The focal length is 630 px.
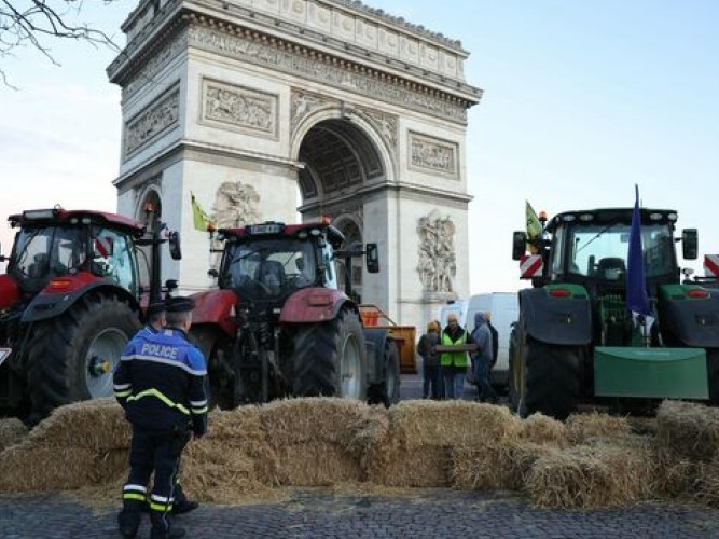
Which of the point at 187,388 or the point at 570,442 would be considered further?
the point at 570,442

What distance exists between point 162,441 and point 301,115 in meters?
20.3

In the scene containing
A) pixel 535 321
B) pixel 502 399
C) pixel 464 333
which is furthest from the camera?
pixel 502 399

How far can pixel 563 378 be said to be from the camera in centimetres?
556

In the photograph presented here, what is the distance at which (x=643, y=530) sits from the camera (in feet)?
11.2

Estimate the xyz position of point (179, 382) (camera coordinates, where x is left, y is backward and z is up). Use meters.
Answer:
(1.03, -3.55, -0.64)

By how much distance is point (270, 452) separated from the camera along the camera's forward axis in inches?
179

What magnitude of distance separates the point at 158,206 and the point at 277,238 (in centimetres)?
1599

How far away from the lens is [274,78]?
863 inches

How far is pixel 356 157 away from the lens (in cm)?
2579

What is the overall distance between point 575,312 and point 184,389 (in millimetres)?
3708

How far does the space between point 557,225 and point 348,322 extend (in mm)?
2702

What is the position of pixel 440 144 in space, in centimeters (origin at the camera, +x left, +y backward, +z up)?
(-342, -2680, 529)

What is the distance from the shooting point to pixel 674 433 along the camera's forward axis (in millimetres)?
4075

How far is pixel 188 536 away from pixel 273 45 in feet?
68.5

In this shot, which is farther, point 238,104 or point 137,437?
point 238,104

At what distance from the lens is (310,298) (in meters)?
6.00

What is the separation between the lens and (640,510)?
380cm

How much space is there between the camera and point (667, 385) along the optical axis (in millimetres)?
5117

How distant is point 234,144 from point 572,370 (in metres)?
17.0

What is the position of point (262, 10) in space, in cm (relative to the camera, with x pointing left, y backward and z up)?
(339, -2181, 904)

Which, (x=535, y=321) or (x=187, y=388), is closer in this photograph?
(x=187, y=388)

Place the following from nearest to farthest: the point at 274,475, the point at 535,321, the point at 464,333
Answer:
the point at 274,475 → the point at 535,321 → the point at 464,333
